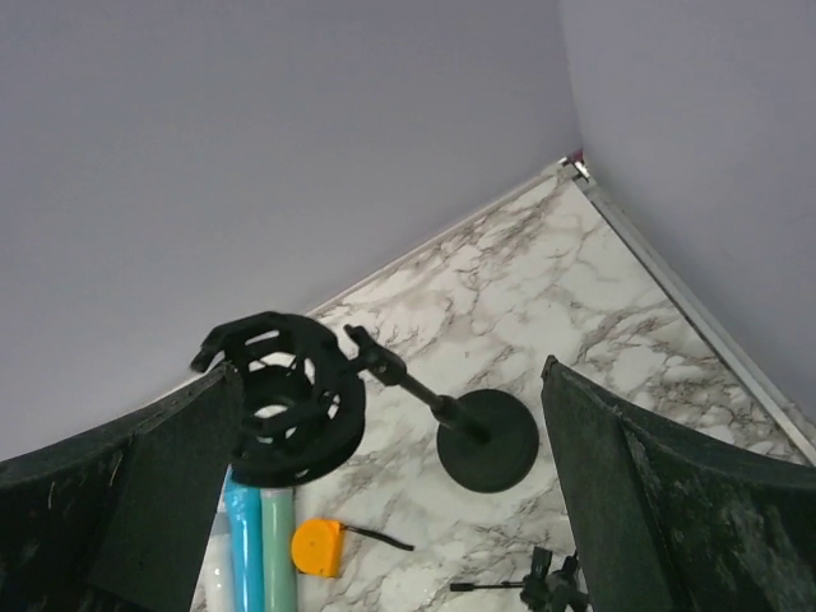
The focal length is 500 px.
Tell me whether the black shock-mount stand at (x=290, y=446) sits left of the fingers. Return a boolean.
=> True
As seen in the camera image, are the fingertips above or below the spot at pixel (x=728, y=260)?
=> Below.
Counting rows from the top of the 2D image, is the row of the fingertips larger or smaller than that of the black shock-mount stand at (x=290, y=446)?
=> Smaller.
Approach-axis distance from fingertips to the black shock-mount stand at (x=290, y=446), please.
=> 3.2cm.
